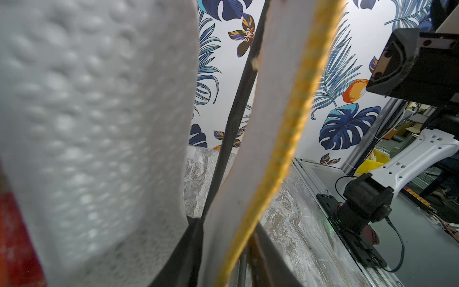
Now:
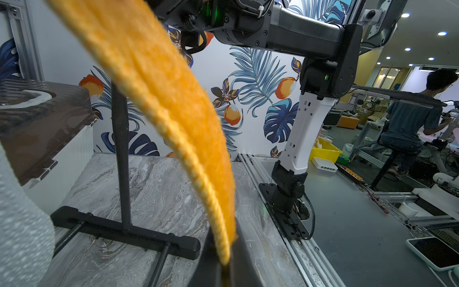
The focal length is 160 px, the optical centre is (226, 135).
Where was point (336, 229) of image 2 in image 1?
[415, 262]
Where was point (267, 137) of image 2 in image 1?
[321, 142]
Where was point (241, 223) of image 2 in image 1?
[309, 238]
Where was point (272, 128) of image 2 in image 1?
[329, 133]
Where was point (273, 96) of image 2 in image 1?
[340, 98]
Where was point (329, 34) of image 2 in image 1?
moved
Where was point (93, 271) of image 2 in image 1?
hidden
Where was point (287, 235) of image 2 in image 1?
[362, 261]
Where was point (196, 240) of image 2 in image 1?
hidden
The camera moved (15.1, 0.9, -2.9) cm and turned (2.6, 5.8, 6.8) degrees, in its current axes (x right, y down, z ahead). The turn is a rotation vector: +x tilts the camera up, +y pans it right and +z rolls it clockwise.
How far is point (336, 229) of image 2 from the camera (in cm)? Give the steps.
In image 1: (415, 262)
Lens distortion: small, but non-square pixels can throw off triangulation
Estimated depth ≈ 49.0 cm
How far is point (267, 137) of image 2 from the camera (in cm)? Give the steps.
In image 1: (321, 142)
Lens distortion: small
Corrected for the turn = (321, 142) rotated by (-2.6, -5.8, -6.8) degrees = (301, 139)
Disparity in x = 301 - 267 = 34 px
Pixels from centre = 301 - 226 = 75 px
Depth = (focal length * move right - pixels from centre * move ahead) / disparity = (160 * 15.1 - 75 * (-2.9)) / 34 = (2416 - (-217.5)) / 34 = 2633.5 / 34 = 77.5 cm
